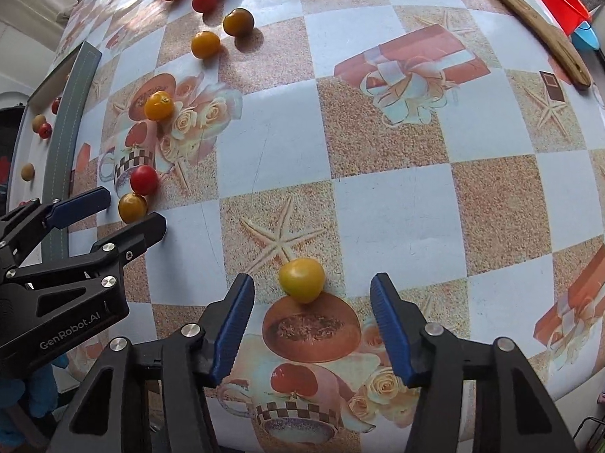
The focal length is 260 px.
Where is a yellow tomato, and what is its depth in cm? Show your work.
Location: (301, 279)
Opposite edges: (287, 262), (319, 294)
Size in the image = √((319 − 287)² + (294 − 262)²) = 45 px
Actual size ≈ 2.1 cm
Depth = focal length × actual size / size in the image = 260 × 2.1 / 45 = 12.1 cm
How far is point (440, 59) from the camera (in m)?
0.129
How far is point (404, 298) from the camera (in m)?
0.123
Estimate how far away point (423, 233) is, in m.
0.124
